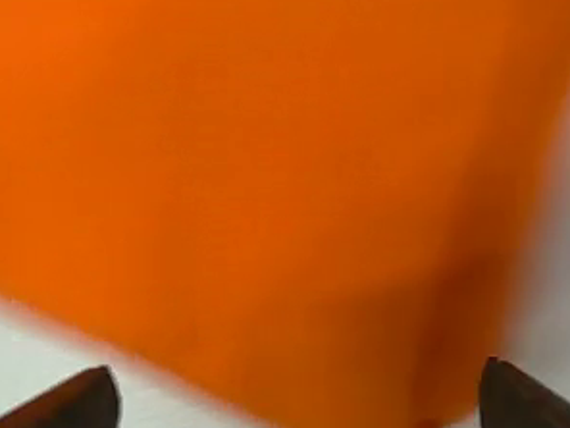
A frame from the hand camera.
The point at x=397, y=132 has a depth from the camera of 20 centimeters.
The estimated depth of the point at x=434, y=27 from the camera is 19 centimeters.
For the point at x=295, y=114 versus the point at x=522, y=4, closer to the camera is the point at x=522, y=4.
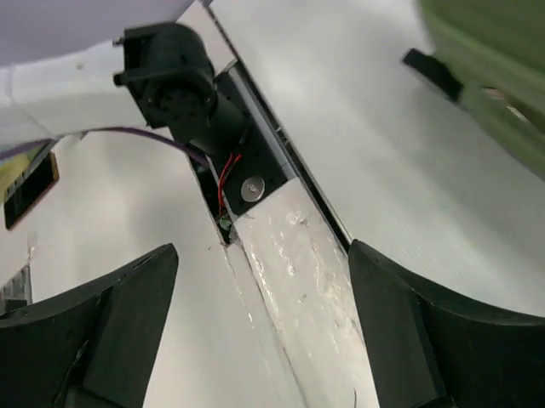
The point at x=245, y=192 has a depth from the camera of 34 centimeters.
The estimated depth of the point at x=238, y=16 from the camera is 43 centimeters.
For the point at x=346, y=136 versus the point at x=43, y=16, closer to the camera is the point at x=346, y=136.
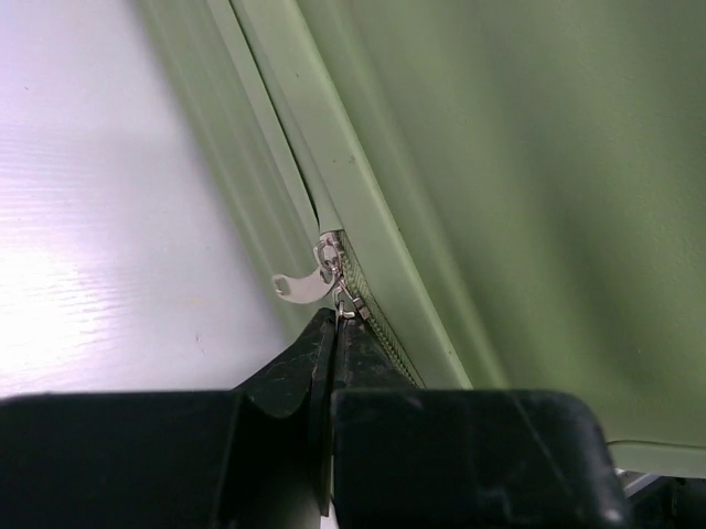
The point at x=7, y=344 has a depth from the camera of 19 centimeters.
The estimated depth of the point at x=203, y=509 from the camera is 3 centimeters.
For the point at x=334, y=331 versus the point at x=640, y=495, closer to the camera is the point at x=334, y=331.
